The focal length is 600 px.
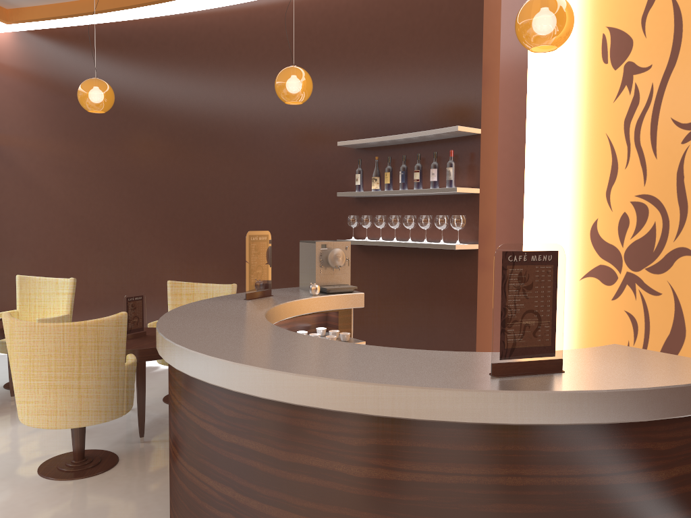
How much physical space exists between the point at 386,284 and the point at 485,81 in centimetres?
189

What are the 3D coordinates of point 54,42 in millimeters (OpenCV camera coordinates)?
(-3394, -2527, 6991)

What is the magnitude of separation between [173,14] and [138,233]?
243 cm

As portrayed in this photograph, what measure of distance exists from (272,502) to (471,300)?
9.58 feet

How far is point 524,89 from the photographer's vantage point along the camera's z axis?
572 centimetres

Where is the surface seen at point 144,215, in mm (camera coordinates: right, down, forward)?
(-2280, -493, 6774)

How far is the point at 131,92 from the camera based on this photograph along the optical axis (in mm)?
6734

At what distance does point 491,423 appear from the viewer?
1715 millimetres

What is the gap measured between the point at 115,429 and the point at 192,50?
4.01 meters

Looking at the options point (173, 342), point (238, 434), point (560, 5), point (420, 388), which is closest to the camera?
point (420, 388)

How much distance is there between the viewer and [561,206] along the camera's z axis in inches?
190

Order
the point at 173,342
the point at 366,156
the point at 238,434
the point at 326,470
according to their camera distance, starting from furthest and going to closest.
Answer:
the point at 366,156, the point at 173,342, the point at 238,434, the point at 326,470

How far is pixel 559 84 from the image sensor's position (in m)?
4.82

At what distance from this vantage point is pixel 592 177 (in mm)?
4541

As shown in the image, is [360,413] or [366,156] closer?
[360,413]

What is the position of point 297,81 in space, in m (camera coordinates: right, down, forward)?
(-0.37, -1.35, 4.55)

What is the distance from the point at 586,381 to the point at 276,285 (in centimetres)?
453

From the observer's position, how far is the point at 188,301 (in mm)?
5571

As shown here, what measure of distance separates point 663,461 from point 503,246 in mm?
827

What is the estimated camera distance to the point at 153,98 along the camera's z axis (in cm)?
664

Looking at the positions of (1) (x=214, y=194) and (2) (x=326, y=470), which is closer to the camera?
(2) (x=326, y=470)

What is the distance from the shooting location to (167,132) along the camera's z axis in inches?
260

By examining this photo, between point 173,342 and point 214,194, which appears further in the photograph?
point 214,194
